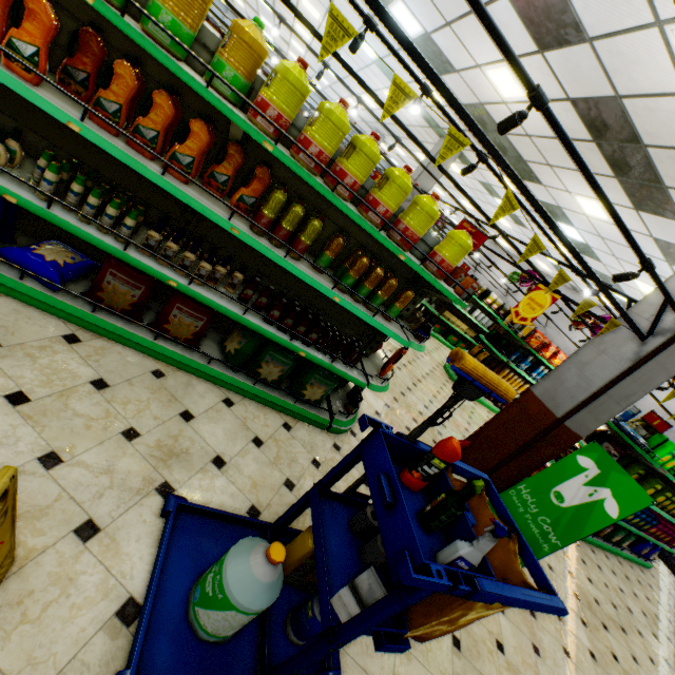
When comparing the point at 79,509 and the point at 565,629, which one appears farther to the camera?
the point at 565,629

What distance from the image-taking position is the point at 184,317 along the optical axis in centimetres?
277

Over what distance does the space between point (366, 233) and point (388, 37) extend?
788cm

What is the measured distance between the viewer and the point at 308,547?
6.26ft

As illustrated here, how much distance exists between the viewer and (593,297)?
14.5 meters

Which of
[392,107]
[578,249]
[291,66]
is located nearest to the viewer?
[291,66]

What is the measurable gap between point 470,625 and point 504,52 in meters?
4.49

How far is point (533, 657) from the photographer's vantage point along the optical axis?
315cm

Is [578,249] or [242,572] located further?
[578,249]

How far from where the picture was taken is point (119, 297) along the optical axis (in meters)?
2.60

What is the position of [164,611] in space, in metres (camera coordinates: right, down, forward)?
(-0.82, 1.29, 1.59)

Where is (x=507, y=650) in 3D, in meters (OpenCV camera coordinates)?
(1.52, 2.78, 3.00)

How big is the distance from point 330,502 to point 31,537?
4.75 ft

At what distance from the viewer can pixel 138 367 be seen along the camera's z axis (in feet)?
8.71

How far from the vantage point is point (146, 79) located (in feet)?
7.59

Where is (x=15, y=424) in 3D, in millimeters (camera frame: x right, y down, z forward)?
(-1756, 474, 1840)

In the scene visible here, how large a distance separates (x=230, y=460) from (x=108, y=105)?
245 cm

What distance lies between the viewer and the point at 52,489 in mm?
1734

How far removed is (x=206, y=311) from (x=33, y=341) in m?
1.12

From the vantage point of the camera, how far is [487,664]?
2736 millimetres

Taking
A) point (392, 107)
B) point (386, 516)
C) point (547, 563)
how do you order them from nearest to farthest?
point (386, 516) → point (392, 107) → point (547, 563)

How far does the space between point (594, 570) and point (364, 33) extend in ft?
27.9

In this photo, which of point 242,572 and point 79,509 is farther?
point 79,509
